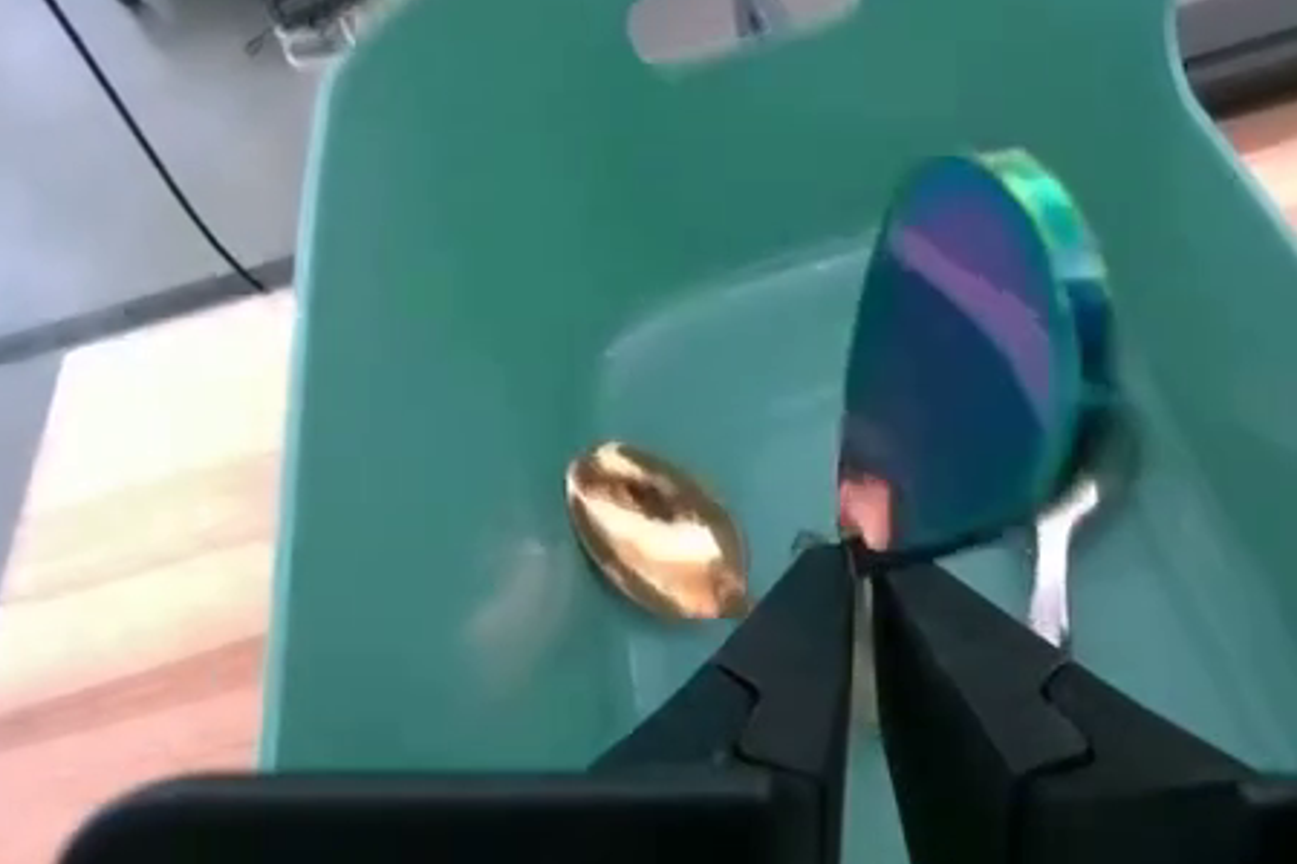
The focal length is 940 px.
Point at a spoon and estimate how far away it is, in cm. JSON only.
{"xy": [651, 527], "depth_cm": 23.3}
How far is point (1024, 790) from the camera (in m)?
0.060
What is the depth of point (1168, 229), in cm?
22.7
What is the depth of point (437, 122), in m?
0.212
